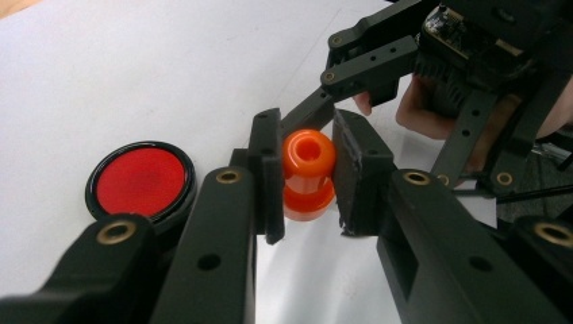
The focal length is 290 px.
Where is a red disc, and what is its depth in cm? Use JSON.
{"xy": [142, 178], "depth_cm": 19.6}
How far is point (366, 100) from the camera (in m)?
0.178
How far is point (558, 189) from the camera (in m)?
0.765
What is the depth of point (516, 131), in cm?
11.8
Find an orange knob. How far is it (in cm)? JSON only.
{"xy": [308, 155], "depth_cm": 11.1}
